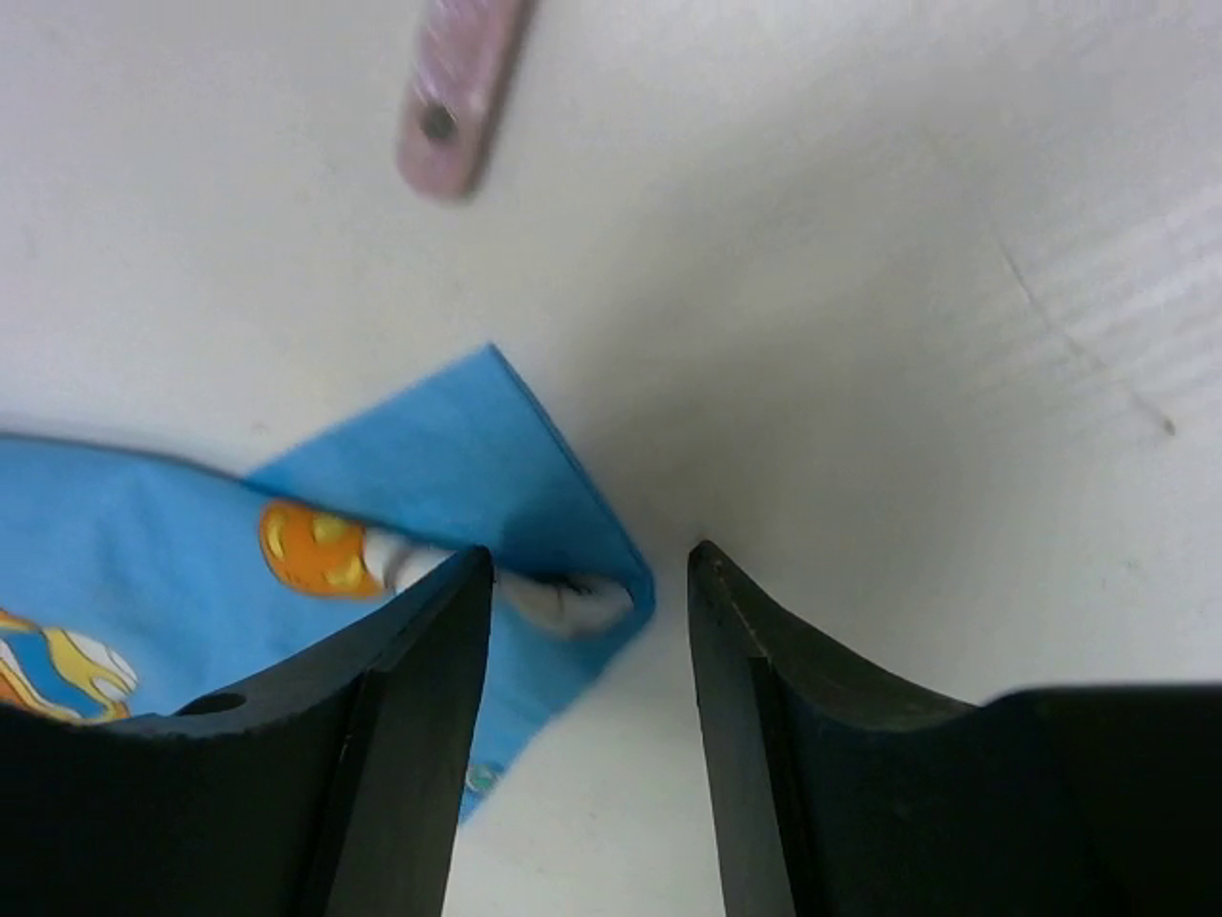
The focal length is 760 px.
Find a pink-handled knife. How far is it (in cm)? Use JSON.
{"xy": [468, 39], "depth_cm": 11.4}
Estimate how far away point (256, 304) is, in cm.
15.0
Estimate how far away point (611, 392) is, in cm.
14.0
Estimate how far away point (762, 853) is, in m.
0.078
